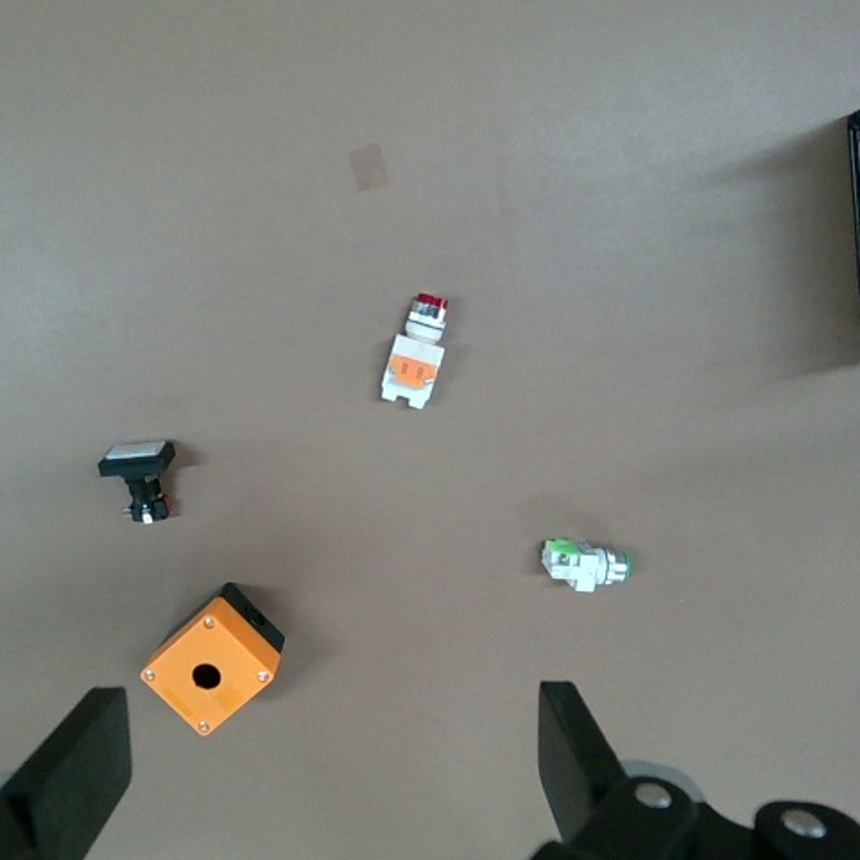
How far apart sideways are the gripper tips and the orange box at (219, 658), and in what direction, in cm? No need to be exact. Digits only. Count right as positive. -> -11
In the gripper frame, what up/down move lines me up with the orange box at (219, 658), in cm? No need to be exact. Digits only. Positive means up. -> -13
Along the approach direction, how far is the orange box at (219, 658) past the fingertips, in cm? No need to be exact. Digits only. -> 34
